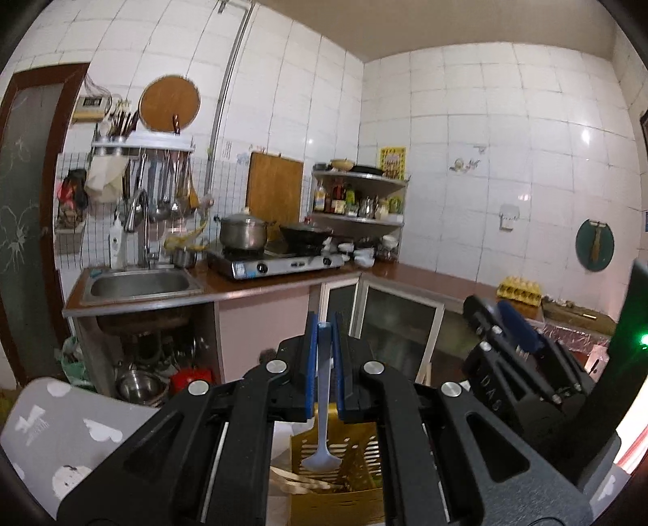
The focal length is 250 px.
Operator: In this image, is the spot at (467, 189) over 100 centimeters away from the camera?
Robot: Yes.
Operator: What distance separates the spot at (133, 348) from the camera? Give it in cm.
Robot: 104 centimeters.
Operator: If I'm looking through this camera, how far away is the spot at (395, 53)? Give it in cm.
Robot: 172 centimeters.
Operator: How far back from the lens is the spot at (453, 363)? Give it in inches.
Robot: 46 inches.
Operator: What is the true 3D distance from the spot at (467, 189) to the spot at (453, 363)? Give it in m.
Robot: 1.17 meters.
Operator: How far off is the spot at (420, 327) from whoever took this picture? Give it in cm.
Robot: 128 centimeters.
